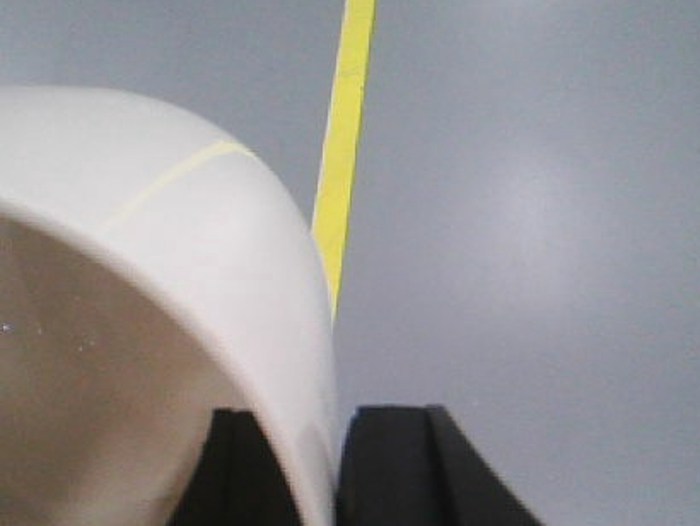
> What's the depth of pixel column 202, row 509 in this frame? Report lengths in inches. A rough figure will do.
4
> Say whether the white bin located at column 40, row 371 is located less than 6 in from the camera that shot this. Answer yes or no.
No.
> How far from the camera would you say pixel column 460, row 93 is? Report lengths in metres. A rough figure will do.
1.50
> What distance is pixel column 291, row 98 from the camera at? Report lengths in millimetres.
1480
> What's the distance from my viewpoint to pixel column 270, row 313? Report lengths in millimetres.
111
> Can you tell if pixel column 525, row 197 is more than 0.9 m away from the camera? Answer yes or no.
Yes.
